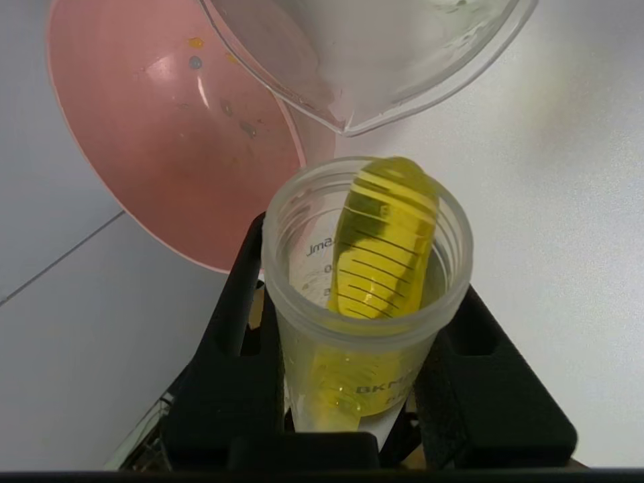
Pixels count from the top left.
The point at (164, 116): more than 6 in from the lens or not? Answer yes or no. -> yes
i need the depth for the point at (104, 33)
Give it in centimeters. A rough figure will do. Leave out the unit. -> 20
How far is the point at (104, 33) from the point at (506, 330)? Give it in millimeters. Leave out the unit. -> 279
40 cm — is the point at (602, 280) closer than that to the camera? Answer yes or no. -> yes
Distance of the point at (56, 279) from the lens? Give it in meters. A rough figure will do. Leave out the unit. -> 0.36
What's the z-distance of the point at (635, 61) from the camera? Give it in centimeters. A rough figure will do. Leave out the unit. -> 16
